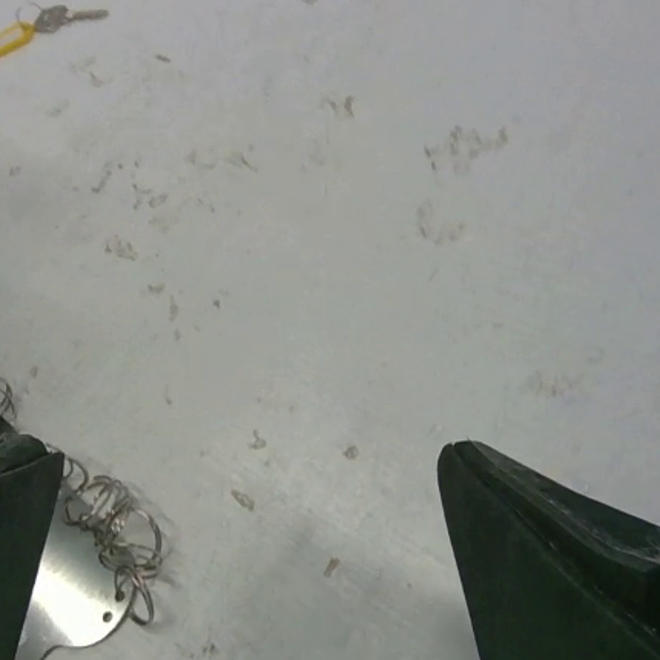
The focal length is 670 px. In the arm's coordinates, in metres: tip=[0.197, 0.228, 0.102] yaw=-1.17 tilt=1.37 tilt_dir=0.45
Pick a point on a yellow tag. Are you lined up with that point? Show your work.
Yellow tag: pixel (3, 42)
Spot straight below the gripper: (322, 552)
Gap right in the picture: about -0.200 m
Gap up in the picture: about 0.352 m
Picture right, in the arm's axes = (cos(yaw), sin(yaw)) = (cos(-1.17), sin(-1.17)) = (0.390, -0.921)
Picture up, in the arm's axes = (-sin(yaw), cos(yaw)) = (0.921, 0.390)
Move = gap right * picture right + gap up * picture up = -0.200 * (0.390, -0.921) + 0.352 * (0.921, 0.390) = (0.246, 0.321) m
Goal = tip + move = (0.197, 0.228) + (0.246, 0.321) = (0.443, 0.549) m
Distance to move = sqrt(0.246^2 + 0.321^2) = 0.404 m
Lined up (within 0.02 m)? 0.404 >= 0.02, so no
